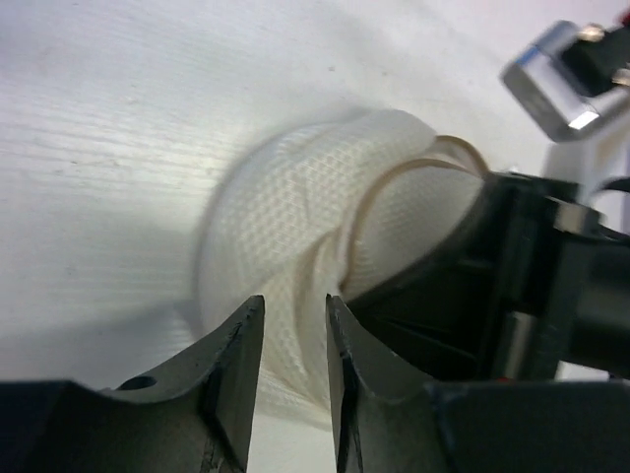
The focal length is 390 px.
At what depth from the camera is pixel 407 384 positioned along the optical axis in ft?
0.230

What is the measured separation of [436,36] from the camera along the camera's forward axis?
0.269 m

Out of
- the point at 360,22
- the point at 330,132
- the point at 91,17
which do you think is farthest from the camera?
the point at 360,22

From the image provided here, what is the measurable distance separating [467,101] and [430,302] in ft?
0.646

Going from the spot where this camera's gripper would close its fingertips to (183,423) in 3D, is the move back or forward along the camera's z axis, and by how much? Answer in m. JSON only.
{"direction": "back", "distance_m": 0.096}

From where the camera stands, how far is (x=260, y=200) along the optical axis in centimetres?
17.3

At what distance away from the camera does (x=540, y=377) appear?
0.473ft

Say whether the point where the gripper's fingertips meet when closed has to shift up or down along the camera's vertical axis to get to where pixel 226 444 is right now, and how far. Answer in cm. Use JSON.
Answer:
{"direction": "down", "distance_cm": 1.8}

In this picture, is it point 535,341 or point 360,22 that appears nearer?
point 535,341

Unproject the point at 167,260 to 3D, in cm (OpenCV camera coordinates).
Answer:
(-6.5, 0.9, 16.2)

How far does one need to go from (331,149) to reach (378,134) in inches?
1.30

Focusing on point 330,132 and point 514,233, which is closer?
point 514,233

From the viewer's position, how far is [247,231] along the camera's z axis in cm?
17.1

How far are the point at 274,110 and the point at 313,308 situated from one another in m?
0.100

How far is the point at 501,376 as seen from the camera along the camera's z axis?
15.2 centimetres

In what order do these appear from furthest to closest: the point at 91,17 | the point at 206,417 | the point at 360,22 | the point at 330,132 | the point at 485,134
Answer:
the point at 485,134 → the point at 360,22 → the point at 330,132 → the point at 91,17 → the point at 206,417

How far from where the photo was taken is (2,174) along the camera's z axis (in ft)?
0.414

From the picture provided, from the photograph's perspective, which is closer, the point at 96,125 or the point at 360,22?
the point at 96,125

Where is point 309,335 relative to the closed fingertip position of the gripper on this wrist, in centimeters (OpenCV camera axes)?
(0.2, 2.3, 4.3)

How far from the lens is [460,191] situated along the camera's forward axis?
223 millimetres

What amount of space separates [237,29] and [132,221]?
10.0cm

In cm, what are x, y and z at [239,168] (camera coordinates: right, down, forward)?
(-3.8, -3.4, 18.0)

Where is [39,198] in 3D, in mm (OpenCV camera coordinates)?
(-99, -14, 133)

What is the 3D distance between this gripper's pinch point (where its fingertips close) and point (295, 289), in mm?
38

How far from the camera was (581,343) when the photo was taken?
148mm

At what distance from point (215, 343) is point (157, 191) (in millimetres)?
86

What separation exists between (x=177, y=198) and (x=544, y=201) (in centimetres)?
14.4
